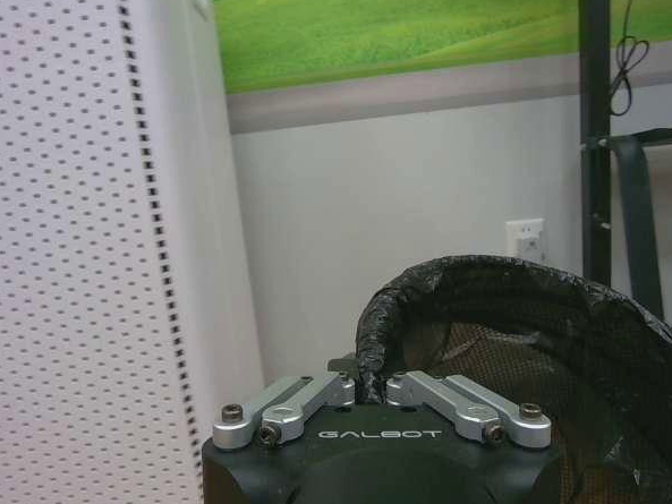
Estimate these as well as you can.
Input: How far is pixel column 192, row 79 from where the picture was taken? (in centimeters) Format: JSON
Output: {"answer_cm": 55.9}
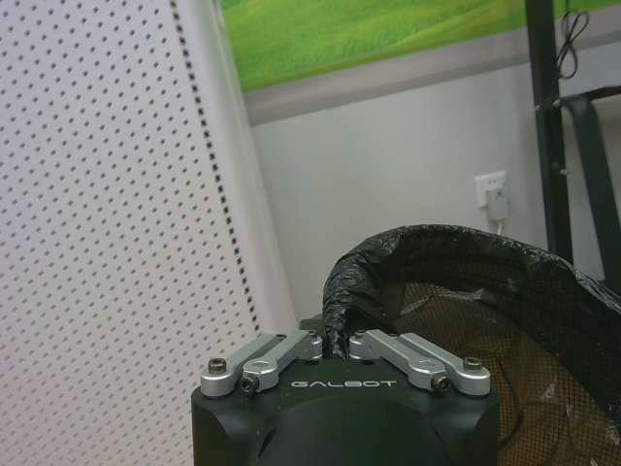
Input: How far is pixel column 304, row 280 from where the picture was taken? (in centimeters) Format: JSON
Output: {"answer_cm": 107.8}
